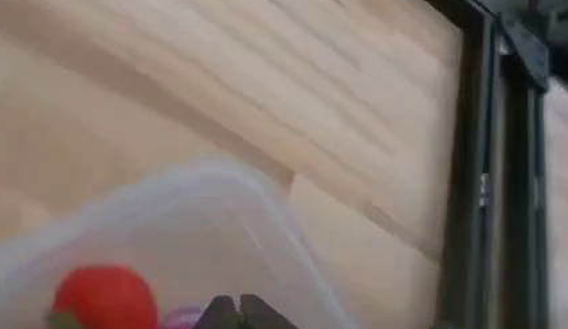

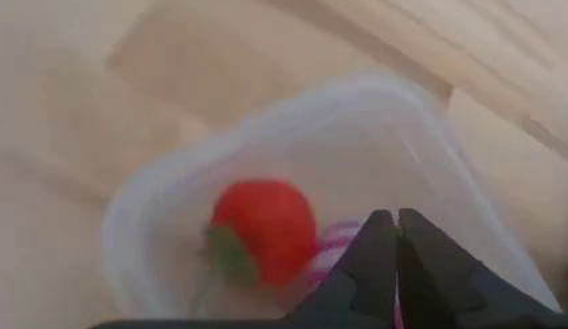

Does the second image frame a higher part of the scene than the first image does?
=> No
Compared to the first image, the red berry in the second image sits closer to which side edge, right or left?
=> Right
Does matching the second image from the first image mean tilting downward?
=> Yes
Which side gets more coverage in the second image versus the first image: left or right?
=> Left
